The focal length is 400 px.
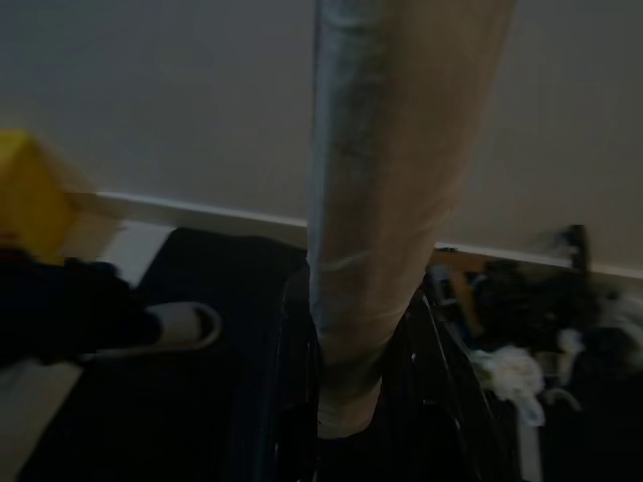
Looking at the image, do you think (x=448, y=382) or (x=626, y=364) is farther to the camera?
(x=626, y=364)

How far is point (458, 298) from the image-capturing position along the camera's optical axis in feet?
1.717

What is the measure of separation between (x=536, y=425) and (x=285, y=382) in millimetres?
525

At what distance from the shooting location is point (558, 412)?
48.2 cm

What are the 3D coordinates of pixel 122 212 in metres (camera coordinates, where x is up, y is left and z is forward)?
(0.057, 0.401, 0.812)

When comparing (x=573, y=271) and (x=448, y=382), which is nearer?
(x=448, y=382)

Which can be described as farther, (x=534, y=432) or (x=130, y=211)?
(x=130, y=211)

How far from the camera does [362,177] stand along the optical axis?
6.1 centimetres

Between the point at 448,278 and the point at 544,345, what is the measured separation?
0.153 metres

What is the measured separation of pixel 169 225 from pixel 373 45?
0.816 meters

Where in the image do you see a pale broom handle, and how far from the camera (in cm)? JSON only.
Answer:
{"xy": [388, 202], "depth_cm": 6.0}

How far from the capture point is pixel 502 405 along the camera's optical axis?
0.488m

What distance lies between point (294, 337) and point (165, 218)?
796 mm

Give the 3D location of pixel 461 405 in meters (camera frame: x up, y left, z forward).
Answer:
(-0.025, -0.021, 0.061)

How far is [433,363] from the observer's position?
65 millimetres

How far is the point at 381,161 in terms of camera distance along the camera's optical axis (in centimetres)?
6.0

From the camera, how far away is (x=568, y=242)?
51.8 cm

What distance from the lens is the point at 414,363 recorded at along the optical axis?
2.56 inches
